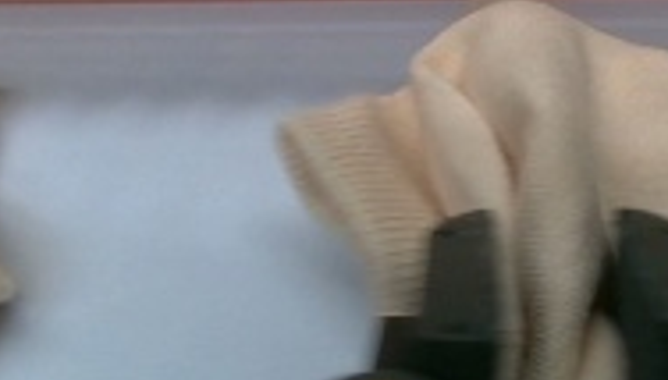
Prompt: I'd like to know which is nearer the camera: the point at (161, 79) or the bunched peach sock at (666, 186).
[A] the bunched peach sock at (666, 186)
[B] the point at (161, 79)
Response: A

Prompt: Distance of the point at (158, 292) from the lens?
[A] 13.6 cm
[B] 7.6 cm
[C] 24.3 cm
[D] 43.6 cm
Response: A

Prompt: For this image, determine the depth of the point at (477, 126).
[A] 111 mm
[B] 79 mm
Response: A

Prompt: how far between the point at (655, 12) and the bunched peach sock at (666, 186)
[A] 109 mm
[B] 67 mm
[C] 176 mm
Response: B

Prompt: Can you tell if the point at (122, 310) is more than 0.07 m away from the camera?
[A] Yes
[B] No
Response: A

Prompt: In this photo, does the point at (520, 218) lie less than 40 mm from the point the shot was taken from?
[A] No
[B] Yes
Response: A

